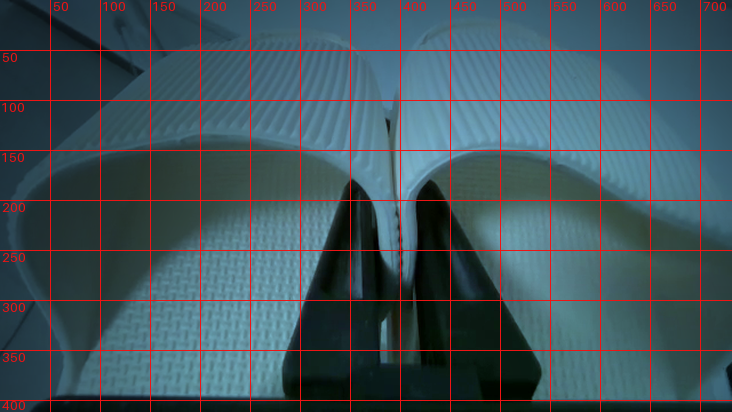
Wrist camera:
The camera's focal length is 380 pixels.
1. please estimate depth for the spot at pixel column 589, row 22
34.7 centimetres
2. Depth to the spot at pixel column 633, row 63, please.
34.3 centimetres
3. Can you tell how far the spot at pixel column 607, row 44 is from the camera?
34.3 centimetres
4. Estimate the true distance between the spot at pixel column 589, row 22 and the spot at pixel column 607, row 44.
2.7 centimetres
